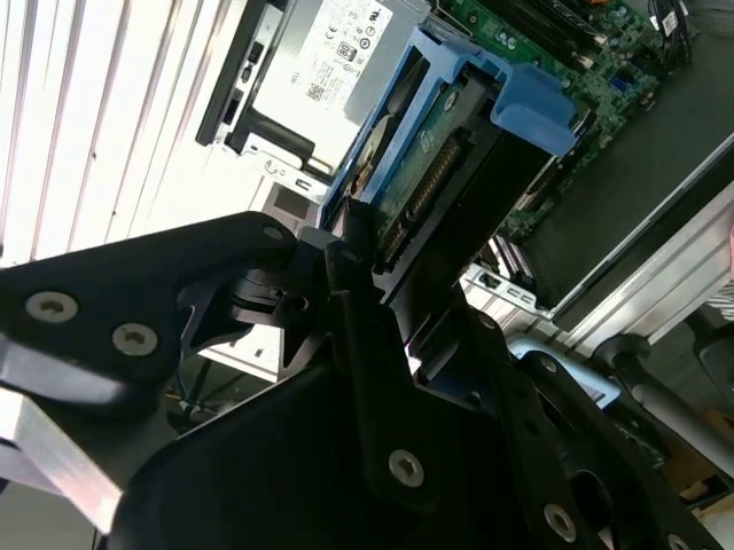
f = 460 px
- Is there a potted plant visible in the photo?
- No, there is not.
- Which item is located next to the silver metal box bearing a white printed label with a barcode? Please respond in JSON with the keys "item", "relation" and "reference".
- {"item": "blue plastic bracket", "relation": "next to", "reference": "silver metal box with a white printed label"}
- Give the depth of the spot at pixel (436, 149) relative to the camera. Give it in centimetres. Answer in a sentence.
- The spot at pixel (436, 149) sits about 11.9 centimetres away.
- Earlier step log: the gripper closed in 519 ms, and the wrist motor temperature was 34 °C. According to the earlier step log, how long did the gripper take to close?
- The gripper took 519 ms to close.
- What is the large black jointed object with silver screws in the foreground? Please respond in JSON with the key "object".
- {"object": "robotic gripper"}
